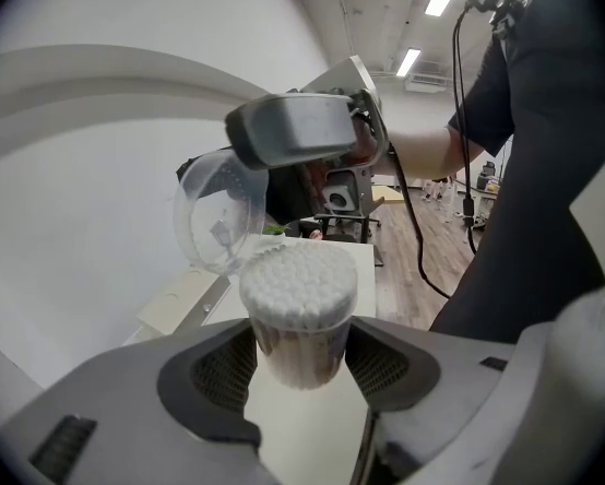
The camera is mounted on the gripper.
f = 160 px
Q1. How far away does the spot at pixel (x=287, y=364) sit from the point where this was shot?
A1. Approximately 2.9 inches.

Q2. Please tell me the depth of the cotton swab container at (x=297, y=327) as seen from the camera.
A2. Approximately 2.2 inches.

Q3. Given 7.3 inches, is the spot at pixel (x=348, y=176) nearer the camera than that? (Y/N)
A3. Y.

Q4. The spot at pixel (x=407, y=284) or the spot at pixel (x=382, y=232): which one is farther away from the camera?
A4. The spot at pixel (x=382, y=232).

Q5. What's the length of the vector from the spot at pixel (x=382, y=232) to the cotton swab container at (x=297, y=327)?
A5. Approximately 103.0 inches.

